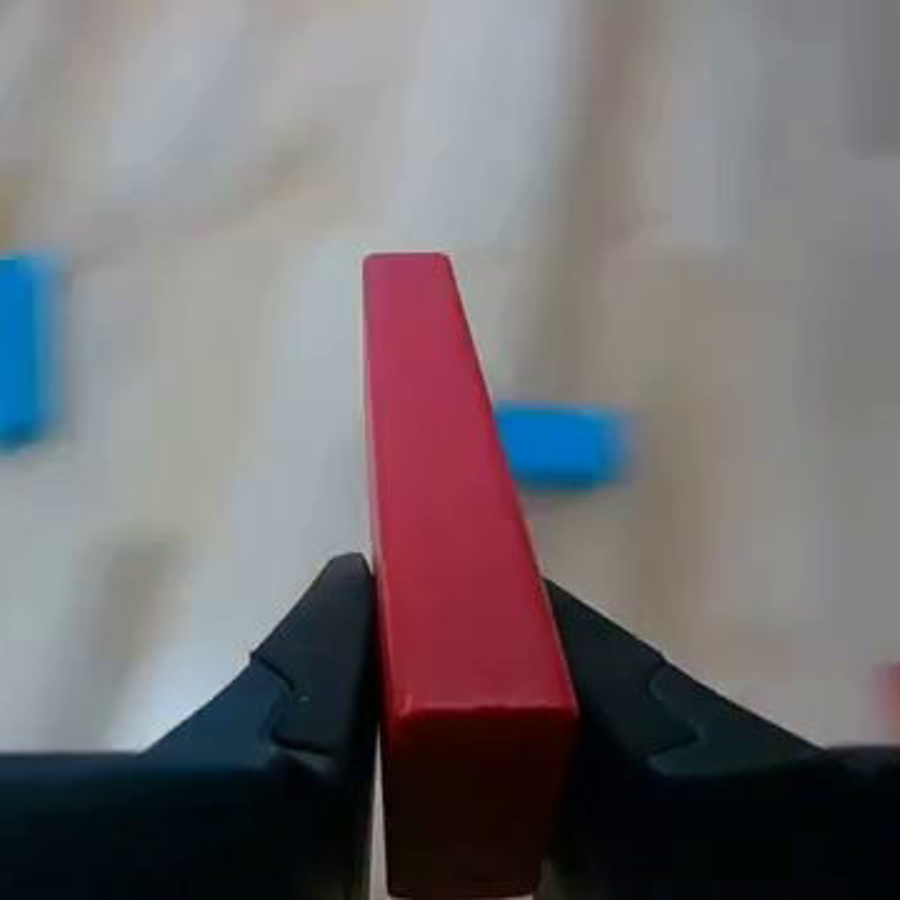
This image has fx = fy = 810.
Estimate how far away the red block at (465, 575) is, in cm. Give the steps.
True size ≈ 1.5 cm
Edges: (375, 579), (537, 572)
Apparent size = √((537 − 375)² + (579 − 572)²) = 162 px
Distance = focal length × true size / apparent size = 810 × 1.5 / 162 = 7.5 cm
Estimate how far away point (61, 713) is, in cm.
26.2
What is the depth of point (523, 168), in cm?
35.2
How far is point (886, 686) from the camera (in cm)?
27.0
